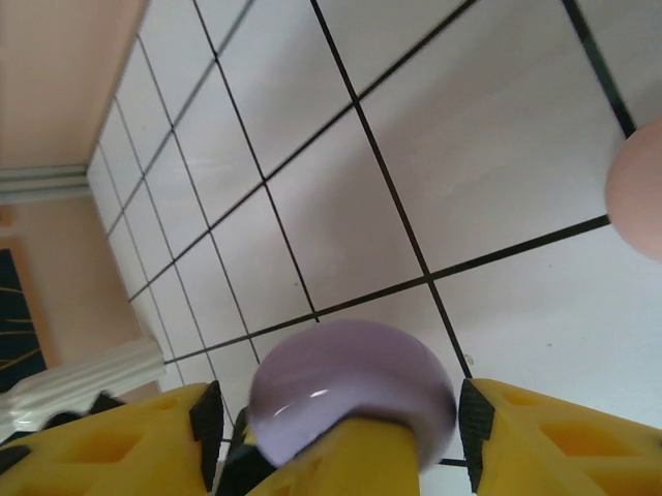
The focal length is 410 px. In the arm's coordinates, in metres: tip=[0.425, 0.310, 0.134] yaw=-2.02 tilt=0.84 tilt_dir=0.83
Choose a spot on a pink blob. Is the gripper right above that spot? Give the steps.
Pink blob: at (639, 202)
Going straight down, the gripper lands at: (339, 402)
Error right in the picture: about 0.032 m
Error up in the picture: about 0.039 m
Picture right, in the arm's axes = (cos(yaw), sin(yaw)) = (cos(-2.02), sin(-2.02)) = (-0.434, -0.901)
Picture up, in the arm's axes = (-sin(yaw), cos(yaw)) = (0.901, -0.434)
Move = error right * picture right + error up * picture up = 0.032 * (-0.434, -0.901) + 0.039 * (0.901, -0.434) = (0.021, -0.046) m
Target = tip + move = (0.425, 0.310) + (0.021, -0.046) = (0.446, 0.264) m
Length of the move = sqrt(0.021^2 + (-0.046)^2) = 0.051 m
Lined up (within 0.02 m)? 0.051 >= 0.02, so no
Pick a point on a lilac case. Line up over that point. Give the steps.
Lilac case: at (351, 393)
Going straight down, the gripper lands at: (339, 402)
Error right in the picture: about 0.011 m
Error up in the picture: about 0.010 m
Picture right, in the arm's axes = (cos(yaw), sin(yaw)) = (cos(-2.02), sin(-2.02)) = (-0.434, -0.901)
Picture up, in the arm's axes = (-sin(yaw), cos(yaw)) = (0.901, -0.434)
Move = error right * picture right + error up * picture up = 0.011 * (-0.434, -0.901) + 0.010 * (0.901, -0.434) = (0.004, -0.014) m
Target = tip + move = (0.425, 0.310) + (0.004, -0.014) = (0.429, 0.296) m
Length of the move = sqrt(0.004^2 + (-0.014)^2) = 0.015 m
Already lined up (within 0.02 m)? 0.015 < 0.02, so yes
